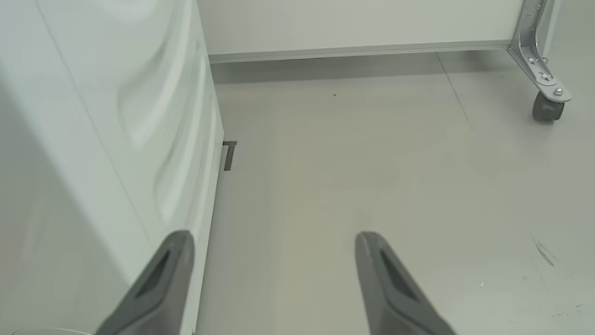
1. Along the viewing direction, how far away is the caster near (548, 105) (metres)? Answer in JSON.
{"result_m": 0.810}
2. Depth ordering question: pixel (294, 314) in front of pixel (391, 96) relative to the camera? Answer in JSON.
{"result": true}
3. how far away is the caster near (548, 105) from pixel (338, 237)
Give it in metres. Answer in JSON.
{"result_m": 0.471}
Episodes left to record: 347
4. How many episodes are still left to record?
There are 347 episodes left to record.
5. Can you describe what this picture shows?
Two grey gripper fingers point out over a plain grey floor, with a white panel with wavy moulded shapes on the left and a white board and a metal leg on a wheel at the top.
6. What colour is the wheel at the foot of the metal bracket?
Dark grey or black
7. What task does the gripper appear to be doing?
No clear task can be seen, as the gripper is open and holding nothing.
